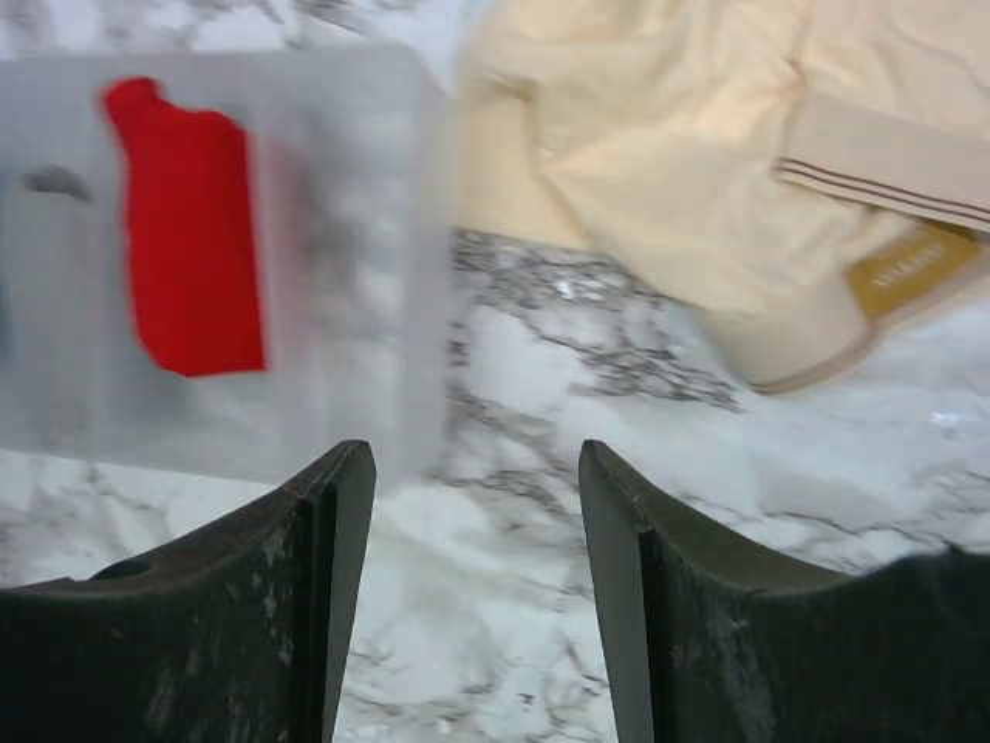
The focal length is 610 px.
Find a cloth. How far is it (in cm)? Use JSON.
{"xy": [191, 251], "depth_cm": 24.9}
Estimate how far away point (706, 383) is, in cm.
26.3
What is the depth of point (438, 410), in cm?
28.9
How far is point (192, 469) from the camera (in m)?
0.320
